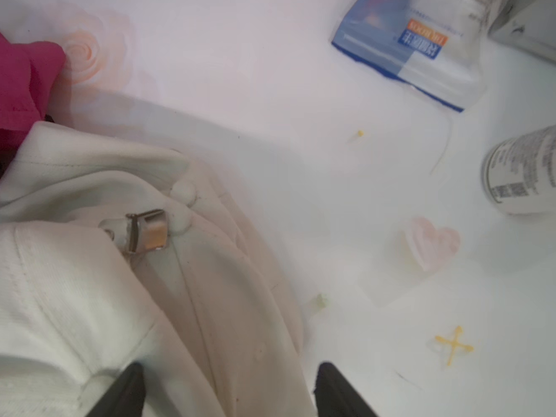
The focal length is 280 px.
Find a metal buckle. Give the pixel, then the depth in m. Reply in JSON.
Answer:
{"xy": [146, 230], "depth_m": 0.114}

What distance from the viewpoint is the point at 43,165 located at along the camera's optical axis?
136 millimetres

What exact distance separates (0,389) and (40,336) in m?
0.02

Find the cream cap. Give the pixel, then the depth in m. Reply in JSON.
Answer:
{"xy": [52, 298], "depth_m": 0.075}

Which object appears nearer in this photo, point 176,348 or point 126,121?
point 176,348

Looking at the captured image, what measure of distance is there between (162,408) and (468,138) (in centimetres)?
23.6

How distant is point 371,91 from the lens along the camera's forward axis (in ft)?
0.69

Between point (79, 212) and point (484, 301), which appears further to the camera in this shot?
point (484, 301)

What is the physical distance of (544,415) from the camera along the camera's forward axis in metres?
0.22

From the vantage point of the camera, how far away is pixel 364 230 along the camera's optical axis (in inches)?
8.18

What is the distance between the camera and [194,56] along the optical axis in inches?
7.63

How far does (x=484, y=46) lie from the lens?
22.2cm

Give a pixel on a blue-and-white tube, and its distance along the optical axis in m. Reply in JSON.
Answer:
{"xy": [435, 36], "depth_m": 0.194}

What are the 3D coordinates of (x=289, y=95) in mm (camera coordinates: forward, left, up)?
(203, -6, 74)

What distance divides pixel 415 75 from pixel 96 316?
0.22m

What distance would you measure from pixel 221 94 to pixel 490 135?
18.6cm

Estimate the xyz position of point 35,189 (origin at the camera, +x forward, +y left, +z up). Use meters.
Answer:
(0.137, 0.137, 0.010)

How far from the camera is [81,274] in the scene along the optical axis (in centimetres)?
7.8

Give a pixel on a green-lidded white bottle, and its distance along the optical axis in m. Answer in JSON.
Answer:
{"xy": [553, 167], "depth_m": 0.174}

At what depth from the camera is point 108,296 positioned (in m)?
0.08

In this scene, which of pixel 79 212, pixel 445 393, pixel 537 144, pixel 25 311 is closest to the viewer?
pixel 25 311
